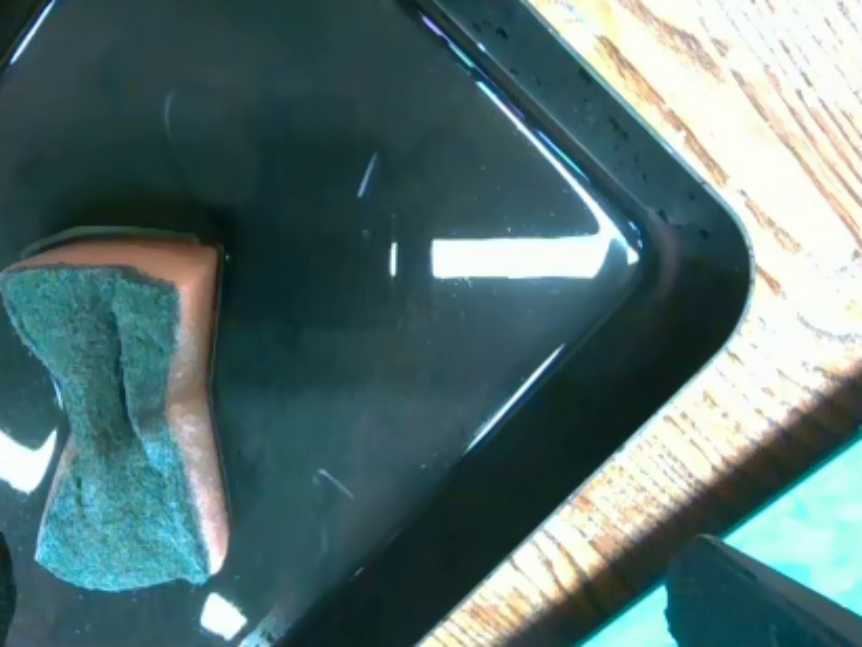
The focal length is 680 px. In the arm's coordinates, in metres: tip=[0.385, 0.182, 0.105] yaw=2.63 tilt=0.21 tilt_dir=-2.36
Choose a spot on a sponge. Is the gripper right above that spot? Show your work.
Sponge: at (124, 434)
Where the gripper would land: (319, 350)
Offset right in the picture ≈ -0.050 m
Offset up in the picture ≈ -0.015 m
Picture right, in the arm's axes = (cos(yaw), sin(yaw)) = (cos(2.63), sin(2.63)) = (-0.872, 0.490)
Picture up, in the arm's axes = (-sin(yaw), cos(yaw)) = (-0.490, -0.872)
Move = offset right × picture right + offset up × picture up = -0.050 × (-0.872, 0.490) + (-0.015) × (-0.490, -0.872) = (0.051, -0.011) m
Goal = tip + move = (0.385, 0.182) + (0.051, -0.011) = (0.436, 0.171) m
Distance to move = √(0.051² + (-0.011)²) = 0.052 m
Lined up (within 0.02 m)? 0.052 ≥ 0.02, so no
